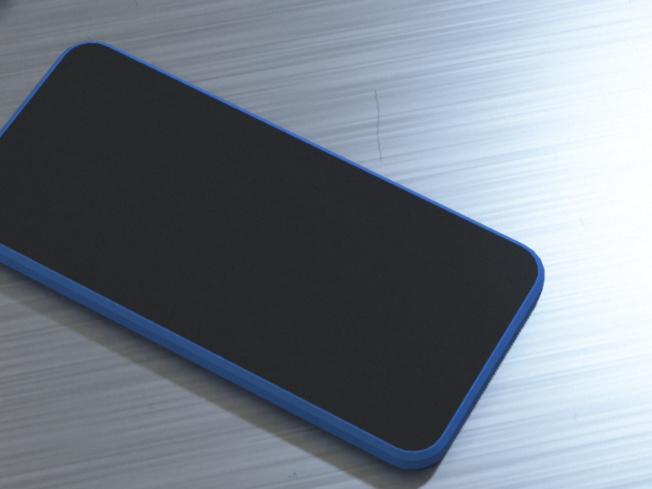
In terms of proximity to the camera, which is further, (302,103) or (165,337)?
(302,103)

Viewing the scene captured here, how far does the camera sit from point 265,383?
23.59 inches

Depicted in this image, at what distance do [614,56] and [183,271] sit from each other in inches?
5.72

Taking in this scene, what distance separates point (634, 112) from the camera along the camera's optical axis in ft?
2.155

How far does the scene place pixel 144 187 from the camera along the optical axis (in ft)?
2.066

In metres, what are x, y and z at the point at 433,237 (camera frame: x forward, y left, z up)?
(0.623, -0.029, 0.002)

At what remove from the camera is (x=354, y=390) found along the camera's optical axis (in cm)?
59.8

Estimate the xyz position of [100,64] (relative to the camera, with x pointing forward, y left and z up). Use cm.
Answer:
(65.1, 6.4, 5.1)

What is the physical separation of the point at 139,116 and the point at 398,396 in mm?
113

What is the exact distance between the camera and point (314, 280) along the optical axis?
61.5 centimetres

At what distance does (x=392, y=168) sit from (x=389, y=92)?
2.6 centimetres

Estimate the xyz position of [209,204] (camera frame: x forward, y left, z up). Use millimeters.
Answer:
(627, 32, 11)

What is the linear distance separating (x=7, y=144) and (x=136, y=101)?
38mm

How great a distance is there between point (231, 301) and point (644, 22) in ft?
0.511

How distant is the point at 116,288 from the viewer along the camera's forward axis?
2.010 feet

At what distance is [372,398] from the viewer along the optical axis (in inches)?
23.49

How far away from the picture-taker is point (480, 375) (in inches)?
23.67

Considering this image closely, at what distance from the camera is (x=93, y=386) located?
0.606 metres

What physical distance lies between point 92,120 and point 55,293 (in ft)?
0.173

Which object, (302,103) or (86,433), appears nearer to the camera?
(86,433)
